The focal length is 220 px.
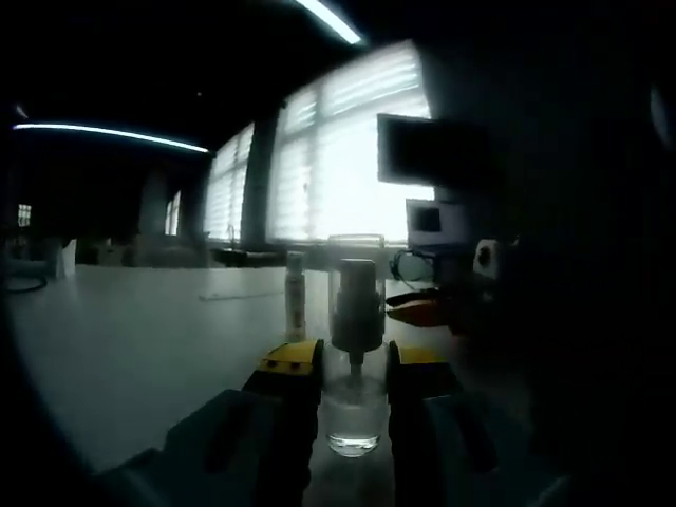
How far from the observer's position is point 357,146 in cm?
159.8

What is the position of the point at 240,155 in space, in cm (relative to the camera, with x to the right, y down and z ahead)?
(-156.0, -131.8, 285.5)

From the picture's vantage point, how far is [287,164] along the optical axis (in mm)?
2112

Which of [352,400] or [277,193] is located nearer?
[352,400]

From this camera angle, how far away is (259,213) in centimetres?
239.0

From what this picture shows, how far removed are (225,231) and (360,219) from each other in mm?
2281

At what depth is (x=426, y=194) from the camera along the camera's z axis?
1.278 metres

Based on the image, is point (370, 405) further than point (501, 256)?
No

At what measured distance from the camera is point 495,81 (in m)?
0.852

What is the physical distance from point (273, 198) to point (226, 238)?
1.195 meters

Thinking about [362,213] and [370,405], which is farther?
[362,213]

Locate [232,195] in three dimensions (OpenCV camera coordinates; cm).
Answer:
(-161.7, -70.9, 286.1)

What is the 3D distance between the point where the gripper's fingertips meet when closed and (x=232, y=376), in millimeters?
144

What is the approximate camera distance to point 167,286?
51.4 cm

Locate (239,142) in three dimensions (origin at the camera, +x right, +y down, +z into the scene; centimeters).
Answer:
(-166.3, -160.4, 293.9)

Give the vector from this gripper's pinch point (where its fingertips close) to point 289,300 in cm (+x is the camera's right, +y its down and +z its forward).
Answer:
(-7.6, 2.4, 17.3)

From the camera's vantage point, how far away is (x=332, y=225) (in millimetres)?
1719

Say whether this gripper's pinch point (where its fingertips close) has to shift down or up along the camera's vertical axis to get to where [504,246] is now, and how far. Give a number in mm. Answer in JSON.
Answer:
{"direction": "up", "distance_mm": 50}

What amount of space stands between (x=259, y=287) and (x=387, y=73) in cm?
183.7

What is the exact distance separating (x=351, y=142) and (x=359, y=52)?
1.099m

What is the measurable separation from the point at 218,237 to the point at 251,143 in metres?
1.501

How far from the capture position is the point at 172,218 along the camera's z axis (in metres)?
3.725

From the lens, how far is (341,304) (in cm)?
8.8

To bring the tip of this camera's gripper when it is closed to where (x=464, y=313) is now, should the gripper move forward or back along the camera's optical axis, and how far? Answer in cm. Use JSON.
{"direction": "forward", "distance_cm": 9.6}

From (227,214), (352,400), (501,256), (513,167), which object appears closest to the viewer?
(352,400)

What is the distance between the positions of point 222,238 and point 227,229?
0.225 metres

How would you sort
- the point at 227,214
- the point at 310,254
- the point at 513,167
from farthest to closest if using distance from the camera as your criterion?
the point at 227,214 > the point at 310,254 > the point at 513,167
